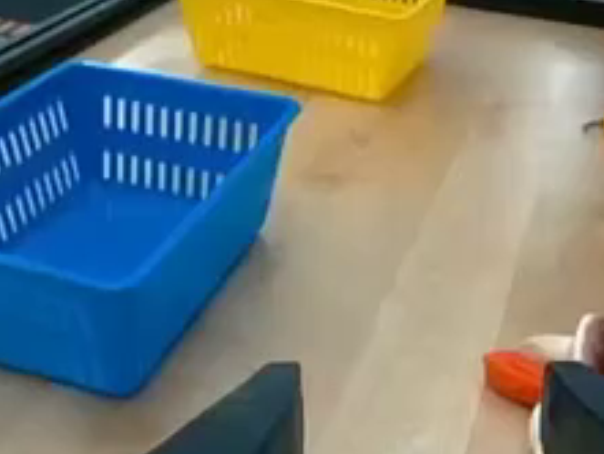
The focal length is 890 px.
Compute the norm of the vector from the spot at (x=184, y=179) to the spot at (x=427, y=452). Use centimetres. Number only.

18.0

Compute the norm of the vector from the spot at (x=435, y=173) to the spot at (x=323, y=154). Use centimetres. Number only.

5.9

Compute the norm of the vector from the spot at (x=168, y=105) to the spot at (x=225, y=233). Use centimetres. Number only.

8.6

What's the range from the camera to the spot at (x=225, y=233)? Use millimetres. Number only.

336

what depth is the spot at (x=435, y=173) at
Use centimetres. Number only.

45.2

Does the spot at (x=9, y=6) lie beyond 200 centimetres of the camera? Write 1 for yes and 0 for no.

1

